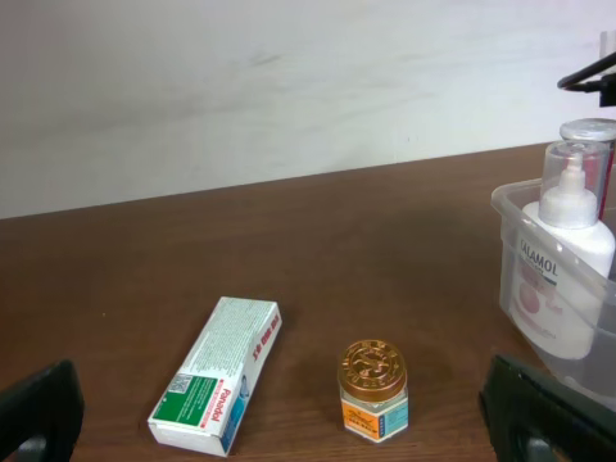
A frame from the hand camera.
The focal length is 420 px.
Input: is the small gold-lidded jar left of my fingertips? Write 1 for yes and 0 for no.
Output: 0
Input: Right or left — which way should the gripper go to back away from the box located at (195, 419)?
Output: right
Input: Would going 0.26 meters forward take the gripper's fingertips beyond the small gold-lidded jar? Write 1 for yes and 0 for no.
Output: 1
